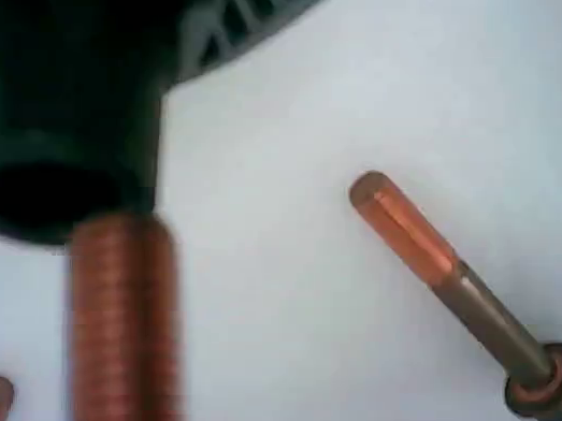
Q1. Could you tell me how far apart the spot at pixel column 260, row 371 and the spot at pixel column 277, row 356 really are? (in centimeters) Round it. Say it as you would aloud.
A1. one centimetre

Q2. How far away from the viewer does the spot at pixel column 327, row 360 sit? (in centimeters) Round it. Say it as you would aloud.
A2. twenty-one centimetres

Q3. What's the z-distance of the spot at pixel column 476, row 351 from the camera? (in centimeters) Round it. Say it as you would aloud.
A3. twenty-one centimetres

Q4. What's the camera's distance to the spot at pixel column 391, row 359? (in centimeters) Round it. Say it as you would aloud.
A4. twenty-one centimetres

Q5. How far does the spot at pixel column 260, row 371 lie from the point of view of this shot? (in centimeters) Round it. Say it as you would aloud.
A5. twenty centimetres

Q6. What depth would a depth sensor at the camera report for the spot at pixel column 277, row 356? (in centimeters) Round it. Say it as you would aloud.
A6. twenty centimetres

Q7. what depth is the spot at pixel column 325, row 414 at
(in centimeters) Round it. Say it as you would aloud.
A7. twenty centimetres

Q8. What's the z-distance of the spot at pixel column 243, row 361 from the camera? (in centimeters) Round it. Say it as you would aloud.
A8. twenty centimetres

